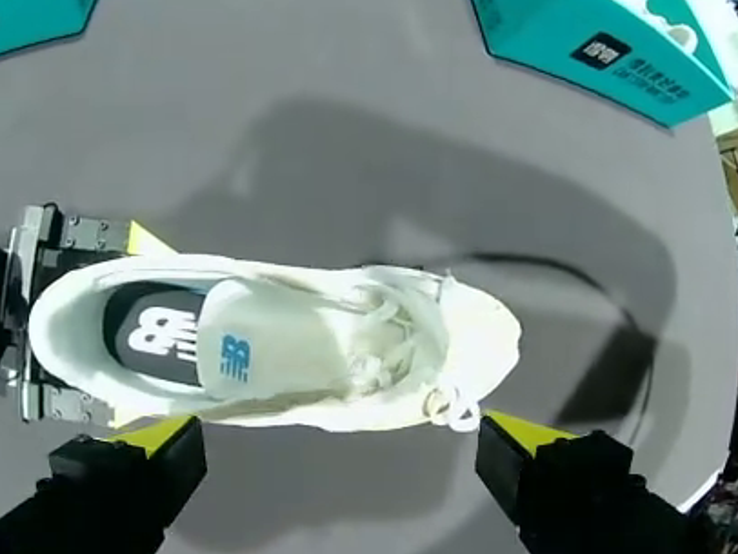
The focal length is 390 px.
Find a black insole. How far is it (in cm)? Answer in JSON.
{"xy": [153, 316], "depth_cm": 20.8}
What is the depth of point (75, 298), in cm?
14.6
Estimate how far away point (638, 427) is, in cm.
33.4
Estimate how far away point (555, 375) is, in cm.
30.7
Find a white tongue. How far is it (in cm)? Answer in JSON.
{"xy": [269, 340], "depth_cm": 17.9}
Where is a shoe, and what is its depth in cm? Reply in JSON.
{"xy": [226, 340], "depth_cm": 16.9}
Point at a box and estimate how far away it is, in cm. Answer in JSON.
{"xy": [544, 19], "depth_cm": 25.2}
